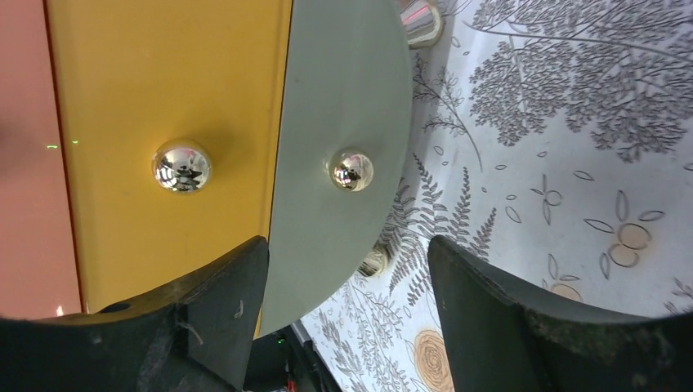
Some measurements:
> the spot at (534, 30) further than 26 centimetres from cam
No
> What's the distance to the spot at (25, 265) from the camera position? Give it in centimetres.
13.5
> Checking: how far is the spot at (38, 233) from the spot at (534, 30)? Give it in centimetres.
21.8
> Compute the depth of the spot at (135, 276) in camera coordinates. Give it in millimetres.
155
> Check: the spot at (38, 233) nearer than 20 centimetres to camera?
Yes
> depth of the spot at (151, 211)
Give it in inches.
5.7
